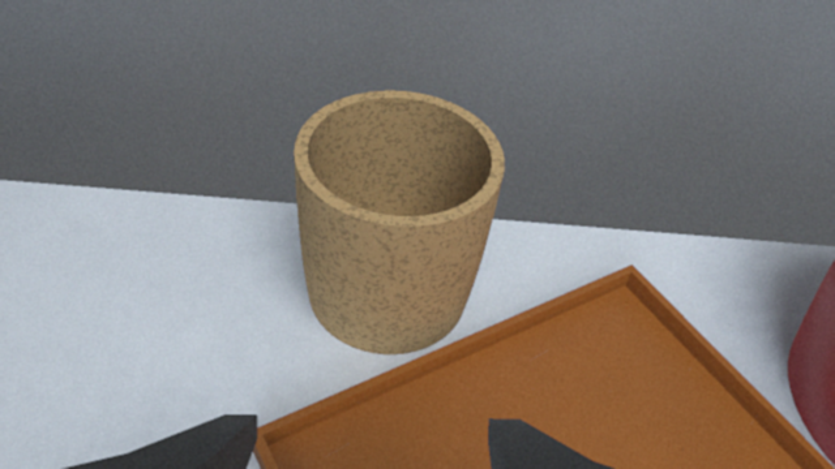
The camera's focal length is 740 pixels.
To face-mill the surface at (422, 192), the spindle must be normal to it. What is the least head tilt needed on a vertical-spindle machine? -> 87°.
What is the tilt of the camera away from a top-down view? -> 45°.
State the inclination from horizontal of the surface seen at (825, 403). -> 83°.
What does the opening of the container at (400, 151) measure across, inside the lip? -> 5.9 cm.
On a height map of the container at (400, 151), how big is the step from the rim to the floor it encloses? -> 6.4 cm.
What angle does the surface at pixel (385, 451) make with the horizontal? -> 0°.
